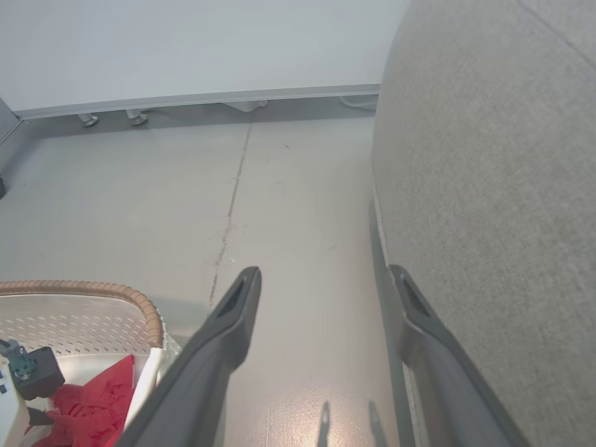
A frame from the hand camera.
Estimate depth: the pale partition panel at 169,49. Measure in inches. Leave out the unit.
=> 20.0
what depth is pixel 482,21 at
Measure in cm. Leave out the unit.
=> 15.2
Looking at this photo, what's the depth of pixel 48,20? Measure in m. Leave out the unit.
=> 0.467
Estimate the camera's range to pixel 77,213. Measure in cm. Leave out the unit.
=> 52.6
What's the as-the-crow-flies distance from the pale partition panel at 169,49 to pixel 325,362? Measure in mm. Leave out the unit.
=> 527
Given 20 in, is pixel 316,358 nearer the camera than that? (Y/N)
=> Y
